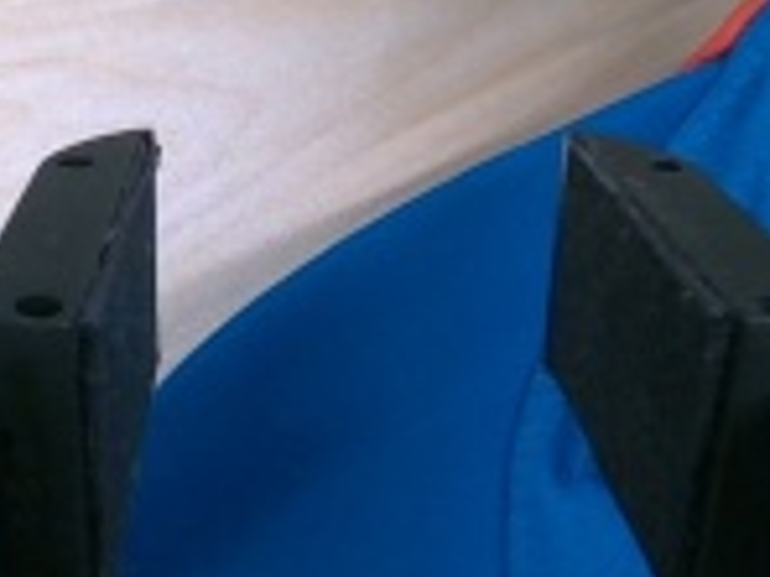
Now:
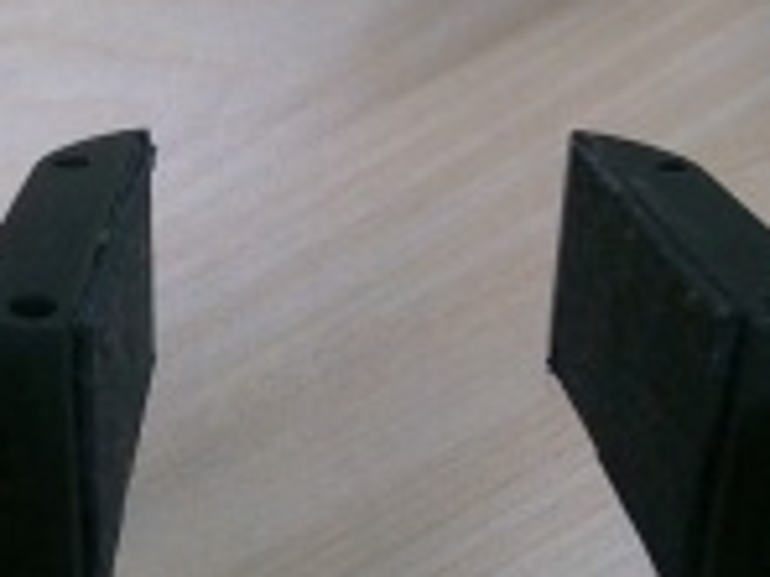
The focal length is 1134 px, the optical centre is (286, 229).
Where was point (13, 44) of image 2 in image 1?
[44, 69]
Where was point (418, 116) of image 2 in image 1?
[439, 142]
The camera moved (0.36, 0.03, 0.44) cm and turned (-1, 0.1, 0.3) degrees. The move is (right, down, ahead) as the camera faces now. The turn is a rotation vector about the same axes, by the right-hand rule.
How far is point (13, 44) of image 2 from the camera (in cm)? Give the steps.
Match in image 1: (44, 69)
Lens distortion: small
Without the rotation = (44, 69) rotated by (1, -0.1, -0.3) degrees = (40, 50)
Parallax in x = 40 − 13 = 27 px
Pixels from centre = 40 − 286 = -246 px
Depth = (focal length × move right − pixels from centre × move ahead) / parallax = (1134 × 0.36 − (-246) × 0.44) / 27 = (408.24 − (-108.24)) / 27 = 516.48 / 27 = 19.1 cm
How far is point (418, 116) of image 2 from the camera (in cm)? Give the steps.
Match in image 1: (439, 142)
Lens distortion: small
Without the rotation = (439, 142) rotated by (1, -0.1, -0.3) degrees = (437, 121)
Parallax in x = 437 − 418 = 19 px
Pixels from centre = 437 − 286 = 151 px
Depth = (focal length × move right − pixels from centre × move ahead) / parallax = (1134 × 0.36 − 151 × 0.44) / 19 = (408.24 − 66.44) / 19 = 341.8 / 19 = 18.0 cm
